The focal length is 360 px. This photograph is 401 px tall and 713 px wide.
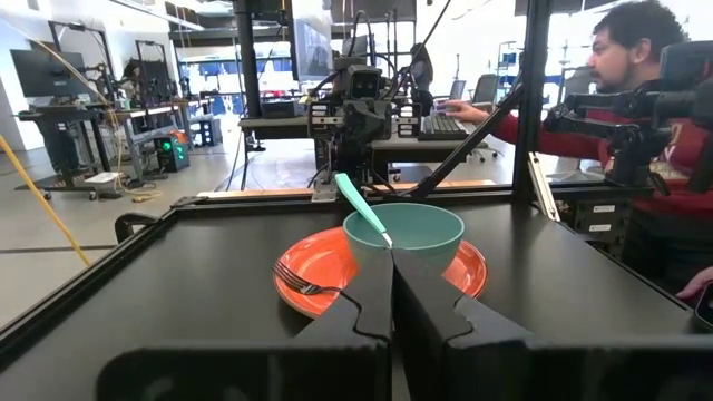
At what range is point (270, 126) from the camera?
119.9cm

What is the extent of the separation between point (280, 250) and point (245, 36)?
2.868 feet

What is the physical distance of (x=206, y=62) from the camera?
197.08 inches

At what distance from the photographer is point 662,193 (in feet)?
2.428

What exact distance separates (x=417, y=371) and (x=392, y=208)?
46.5cm

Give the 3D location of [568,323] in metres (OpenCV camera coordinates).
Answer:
(0.226, 0.129, 0.386)

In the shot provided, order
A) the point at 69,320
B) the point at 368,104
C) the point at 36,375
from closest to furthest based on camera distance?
the point at 36,375, the point at 69,320, the point at 368,104

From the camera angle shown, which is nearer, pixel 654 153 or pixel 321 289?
pixel 321 289

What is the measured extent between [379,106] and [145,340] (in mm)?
429

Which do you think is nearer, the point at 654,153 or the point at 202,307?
the point at 202,307

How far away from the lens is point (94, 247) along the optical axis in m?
2.625

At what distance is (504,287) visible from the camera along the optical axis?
0.453 metres

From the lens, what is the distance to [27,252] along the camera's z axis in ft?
8.894

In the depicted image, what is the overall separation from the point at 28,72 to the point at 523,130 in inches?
183.58

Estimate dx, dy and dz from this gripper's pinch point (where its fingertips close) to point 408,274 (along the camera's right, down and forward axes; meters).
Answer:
(0.001, -0.002, -0.024)

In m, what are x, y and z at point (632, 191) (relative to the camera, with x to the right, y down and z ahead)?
(0.574, -0.027, 0.750)

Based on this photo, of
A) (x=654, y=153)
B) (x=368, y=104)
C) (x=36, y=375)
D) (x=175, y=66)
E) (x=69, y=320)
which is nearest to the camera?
(x=36, y=375)

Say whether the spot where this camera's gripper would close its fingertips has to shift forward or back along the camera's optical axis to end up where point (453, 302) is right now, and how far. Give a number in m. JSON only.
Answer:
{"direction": "back", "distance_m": 0.039}

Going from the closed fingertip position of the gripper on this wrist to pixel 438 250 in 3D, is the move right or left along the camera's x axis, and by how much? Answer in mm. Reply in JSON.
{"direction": "right", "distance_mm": 78}

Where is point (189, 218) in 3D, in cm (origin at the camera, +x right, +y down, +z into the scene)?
(-35.1, 3.1, 74.5)

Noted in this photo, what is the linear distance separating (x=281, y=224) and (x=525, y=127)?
0.517 m

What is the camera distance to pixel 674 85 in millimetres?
551

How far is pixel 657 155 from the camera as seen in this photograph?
27.60 inches

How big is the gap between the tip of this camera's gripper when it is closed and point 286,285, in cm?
34.4

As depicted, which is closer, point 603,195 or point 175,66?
point 603,195

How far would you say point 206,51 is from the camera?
499.5 cm

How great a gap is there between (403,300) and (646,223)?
41.41 inches
